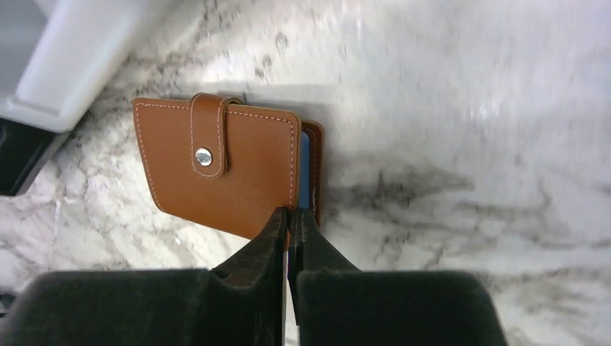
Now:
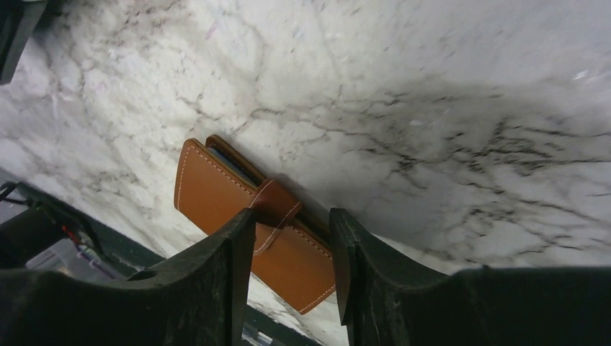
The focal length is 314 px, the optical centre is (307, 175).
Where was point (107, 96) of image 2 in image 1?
[107, 195]
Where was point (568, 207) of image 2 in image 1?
[437, 224]
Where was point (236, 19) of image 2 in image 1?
hidden
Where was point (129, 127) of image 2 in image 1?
[124, 217]
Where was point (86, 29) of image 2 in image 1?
[94, 145]
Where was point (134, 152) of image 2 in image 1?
[127, 240]
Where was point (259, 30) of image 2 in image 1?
hidden
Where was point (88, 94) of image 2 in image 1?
[90, 195]
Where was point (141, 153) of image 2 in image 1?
[134, 239]
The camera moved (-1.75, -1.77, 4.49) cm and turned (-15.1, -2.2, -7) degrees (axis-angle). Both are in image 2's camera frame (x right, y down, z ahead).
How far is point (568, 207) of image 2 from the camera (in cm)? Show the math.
Match in image 1: (437, 224)
Lens distortion: small
With the camera's turn undone = (437, 224) rotated by (15.1, 2.2, 7) degrees = (448, 157)
Parallax in x = 448 − 568 = -120 px
Pixels from centre = 448 − 307 = 141 px
Depth = (focal length × move right − pixels from centre × move ahead) / parallax = (314 × (-1.75) − 141 × 4.49) / (-120) = (-549.5 − 633.09) / (-120) = -1182.59 / (-120) = 9.9 cm
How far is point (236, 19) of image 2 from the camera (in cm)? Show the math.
Match in image 1: hidden, so can't triangulate
Depth ≈ 11.9 cm
